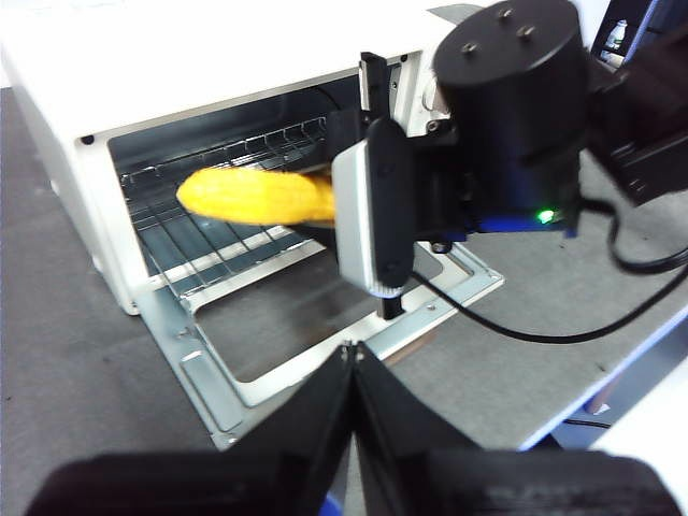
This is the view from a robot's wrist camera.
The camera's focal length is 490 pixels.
Query: Which is nearer to us in this shot, the spot at pixel [70, 427] or the spot at pixel [272, 181]? Return JSON.
Result: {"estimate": "spot at pixel [272, 181]"}
Query: For this image, determine the depth of the spot at pixel [4, 105]. (Unit: inches) Return JSON.
Result: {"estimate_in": 25.9}
Query: How far is it from the spot at pixel [4, 105] over to the spot at pixel [549, 405] (inches)? Return JSON.
Result: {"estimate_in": 29.8}
Query: If I'm looking through this camera, how far away is the spot at pixel [613, 262] (inches)? Return JSON.
Result: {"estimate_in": 21.4}
Query: I want to know how far the spot at pixel [92, 302] is from the camera. (Unit: inches) Return JSON.
Result: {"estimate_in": 17.6}
